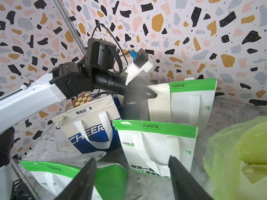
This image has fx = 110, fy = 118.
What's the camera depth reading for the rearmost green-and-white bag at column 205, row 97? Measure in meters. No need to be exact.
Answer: 0.35 metres, roughly.
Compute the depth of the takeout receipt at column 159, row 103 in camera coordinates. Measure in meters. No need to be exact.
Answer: Roughly 0.38 metres.
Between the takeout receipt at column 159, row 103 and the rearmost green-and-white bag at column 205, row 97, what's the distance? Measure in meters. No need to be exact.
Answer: ~0.14 metres
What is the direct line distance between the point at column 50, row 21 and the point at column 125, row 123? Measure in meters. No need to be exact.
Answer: That's roughly 0.76 metres.
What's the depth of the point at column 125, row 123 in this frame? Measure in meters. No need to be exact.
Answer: It's 0.28 metres away.
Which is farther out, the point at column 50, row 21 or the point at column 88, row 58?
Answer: My answer is the point at column 50, row 21.
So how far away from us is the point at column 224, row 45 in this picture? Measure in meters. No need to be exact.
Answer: About 0.42 metres from the camera.
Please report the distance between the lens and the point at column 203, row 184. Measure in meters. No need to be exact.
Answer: 0.38 metres.
